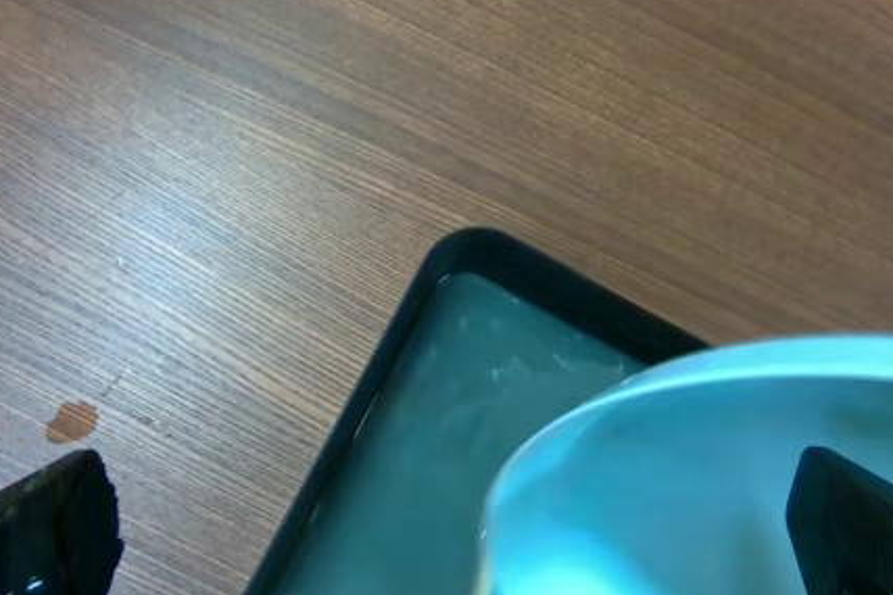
The lateral move that lines the hand up with the black rectangular tray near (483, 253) is 1.3 cm to the right.
Counting only the direction the gripper points, the black rectangular tray is ahead of the jaw tips by 19.2 cm.
